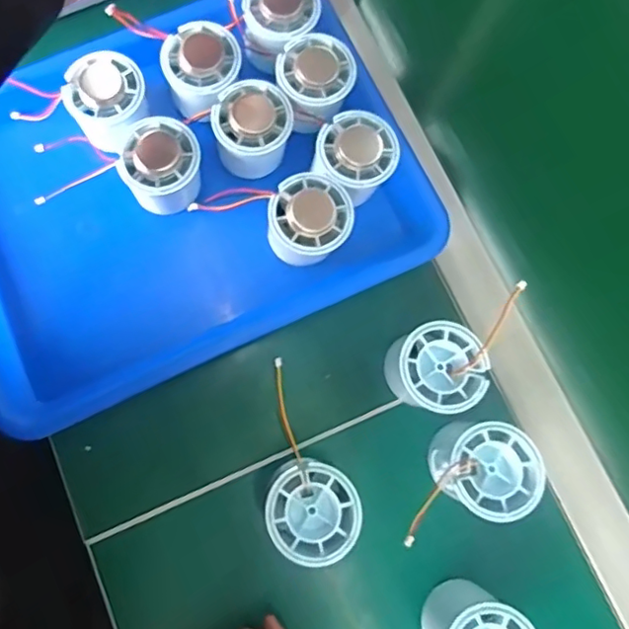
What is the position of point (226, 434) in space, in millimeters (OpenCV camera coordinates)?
(-63, 82, 412)

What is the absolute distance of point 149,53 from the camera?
1.351 ft

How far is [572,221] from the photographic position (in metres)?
0.962

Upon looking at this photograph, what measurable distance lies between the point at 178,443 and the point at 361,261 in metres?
0.181

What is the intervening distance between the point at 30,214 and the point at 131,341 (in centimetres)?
12.5

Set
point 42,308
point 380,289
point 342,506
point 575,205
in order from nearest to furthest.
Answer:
point 342,506 → point 42,308 → point 380,289 → point 575,205

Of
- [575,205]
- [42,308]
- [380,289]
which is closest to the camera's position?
[42,308]

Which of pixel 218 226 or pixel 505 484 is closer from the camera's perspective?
pixel 505 484

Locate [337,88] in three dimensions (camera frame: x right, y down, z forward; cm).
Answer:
(1.5, -15.8, 39.4)

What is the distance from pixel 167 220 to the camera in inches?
16.58

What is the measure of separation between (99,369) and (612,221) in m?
0.816

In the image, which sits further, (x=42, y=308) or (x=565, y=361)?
(x=565, y=361)

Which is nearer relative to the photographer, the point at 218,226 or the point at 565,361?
the point at 218,226

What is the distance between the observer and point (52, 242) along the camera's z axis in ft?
1.352

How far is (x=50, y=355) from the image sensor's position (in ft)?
1.308

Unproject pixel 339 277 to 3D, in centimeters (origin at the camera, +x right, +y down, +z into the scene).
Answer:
(1.6, -2.7, 41.7)

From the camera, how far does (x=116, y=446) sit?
39.7 cm

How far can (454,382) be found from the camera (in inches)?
15.31

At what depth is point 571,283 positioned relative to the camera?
0.969 m

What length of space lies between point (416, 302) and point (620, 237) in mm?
619

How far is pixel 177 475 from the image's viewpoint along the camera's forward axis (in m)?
0.403

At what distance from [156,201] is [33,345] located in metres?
0.135

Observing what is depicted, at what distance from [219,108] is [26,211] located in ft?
0.549
